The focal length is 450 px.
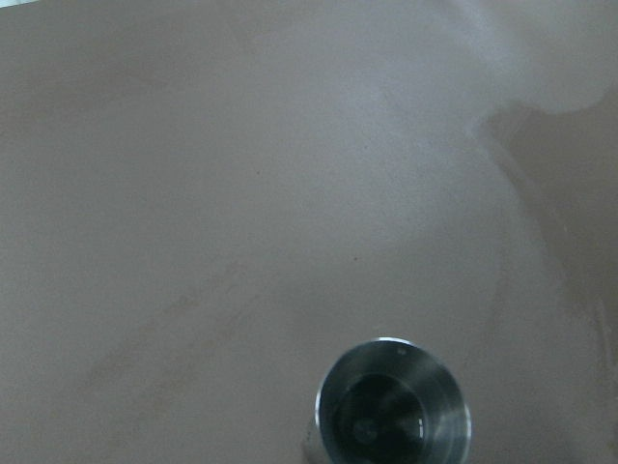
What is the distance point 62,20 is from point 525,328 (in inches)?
16.63

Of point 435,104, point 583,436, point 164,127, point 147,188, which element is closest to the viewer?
point 583,436

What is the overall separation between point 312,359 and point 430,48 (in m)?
0.287

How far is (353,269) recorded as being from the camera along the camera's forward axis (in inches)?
11.20

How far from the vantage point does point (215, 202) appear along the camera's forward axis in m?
0.300

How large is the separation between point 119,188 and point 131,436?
0.508 ft

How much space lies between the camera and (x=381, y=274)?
0.933 feet

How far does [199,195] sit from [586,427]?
270 millimetres

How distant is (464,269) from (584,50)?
26.7cm

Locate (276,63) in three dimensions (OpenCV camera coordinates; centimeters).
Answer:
(-2.7, -14.0, 36.6)

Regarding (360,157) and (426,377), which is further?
(360,157)

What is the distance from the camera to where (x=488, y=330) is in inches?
10.70

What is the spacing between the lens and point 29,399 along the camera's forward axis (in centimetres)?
23.4

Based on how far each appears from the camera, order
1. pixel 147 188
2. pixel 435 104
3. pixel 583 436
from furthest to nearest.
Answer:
pixel 435 104 → pixel 147 188 → pixel 583 436

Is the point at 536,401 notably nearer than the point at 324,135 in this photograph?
Yes

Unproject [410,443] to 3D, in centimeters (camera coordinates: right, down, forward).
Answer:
(3.5, 7.2, 15.4)

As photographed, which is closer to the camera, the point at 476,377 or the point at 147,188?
the point at 476,377

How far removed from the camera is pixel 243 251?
0.284 m

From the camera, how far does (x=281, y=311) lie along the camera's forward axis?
0.878 feet

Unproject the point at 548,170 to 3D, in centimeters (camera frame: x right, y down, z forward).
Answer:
(17.9, -4.8, 33.5)

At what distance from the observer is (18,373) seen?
240 mm

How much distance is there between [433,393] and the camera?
0.484 ft

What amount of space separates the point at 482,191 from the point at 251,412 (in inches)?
8.46
